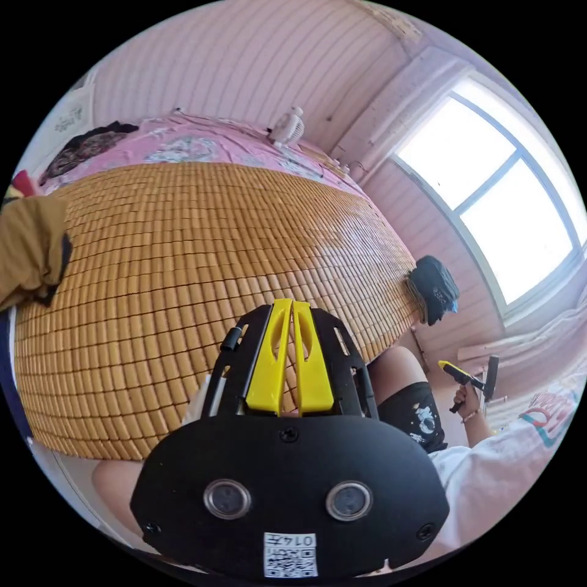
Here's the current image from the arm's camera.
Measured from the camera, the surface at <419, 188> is 115.4 centimeters away.
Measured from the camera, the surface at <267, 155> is 73.1 centimeters away.
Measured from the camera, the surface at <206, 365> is 25.0 centimeters away.
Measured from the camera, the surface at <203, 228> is 36.3 centimeters away.
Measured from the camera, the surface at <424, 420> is 25.9 centimeters away.
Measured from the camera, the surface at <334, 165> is 104.5 centimeters away.
